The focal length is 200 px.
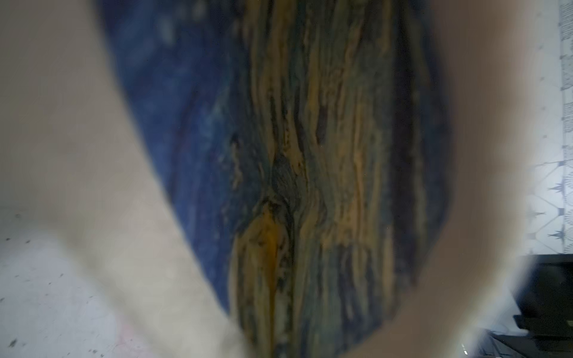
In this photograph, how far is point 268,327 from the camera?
65 millimetres

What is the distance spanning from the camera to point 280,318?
69 millimetres

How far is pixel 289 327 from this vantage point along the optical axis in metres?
0.065

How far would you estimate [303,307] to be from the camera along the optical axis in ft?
0.405

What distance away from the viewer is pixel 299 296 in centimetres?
12.6
